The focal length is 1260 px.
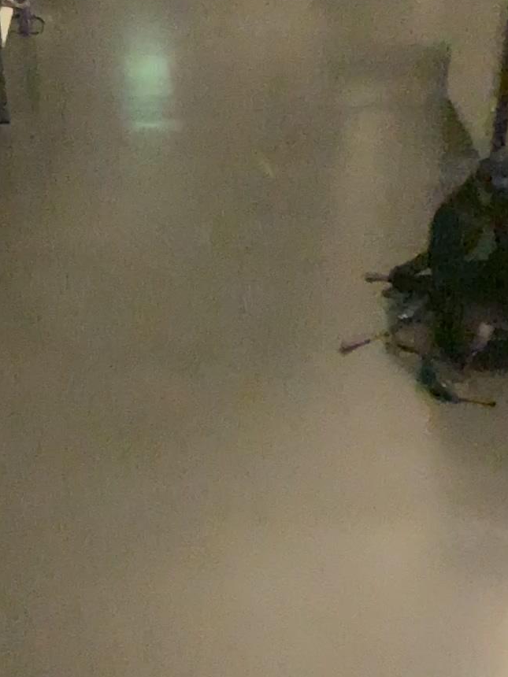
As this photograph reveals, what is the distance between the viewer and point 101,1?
4.45m

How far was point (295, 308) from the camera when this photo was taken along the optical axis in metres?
2.68

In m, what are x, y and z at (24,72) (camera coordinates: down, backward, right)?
(-0.82, -3.84, -0.70)

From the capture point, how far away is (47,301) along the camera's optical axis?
2.69m

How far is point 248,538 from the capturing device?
206cm

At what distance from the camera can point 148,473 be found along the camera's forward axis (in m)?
2.20

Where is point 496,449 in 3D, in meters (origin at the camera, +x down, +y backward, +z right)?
(0.20, -2.26, 0.43)

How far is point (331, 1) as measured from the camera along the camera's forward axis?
174 inches

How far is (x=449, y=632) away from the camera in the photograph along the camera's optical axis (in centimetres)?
188

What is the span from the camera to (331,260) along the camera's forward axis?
286cm

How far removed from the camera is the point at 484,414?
234 cm

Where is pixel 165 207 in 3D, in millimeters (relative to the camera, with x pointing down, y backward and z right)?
(-320, -3081, -216)
